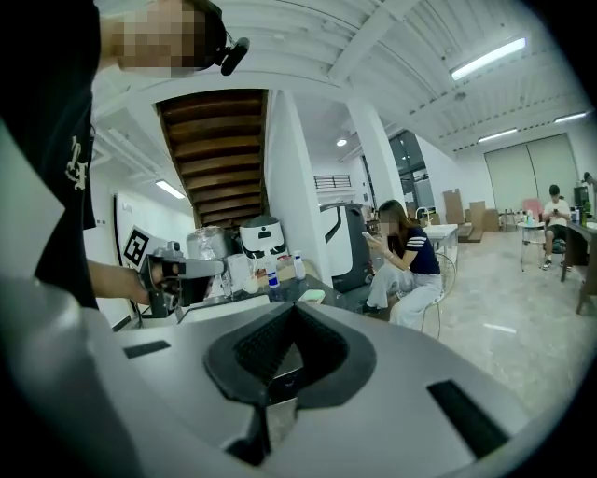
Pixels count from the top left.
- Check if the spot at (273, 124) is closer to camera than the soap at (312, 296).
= no
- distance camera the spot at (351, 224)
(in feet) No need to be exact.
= 5
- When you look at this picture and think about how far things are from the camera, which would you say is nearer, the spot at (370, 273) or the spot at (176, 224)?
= spot at (370, 273)
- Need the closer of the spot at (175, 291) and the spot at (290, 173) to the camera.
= spot at (175, 291)
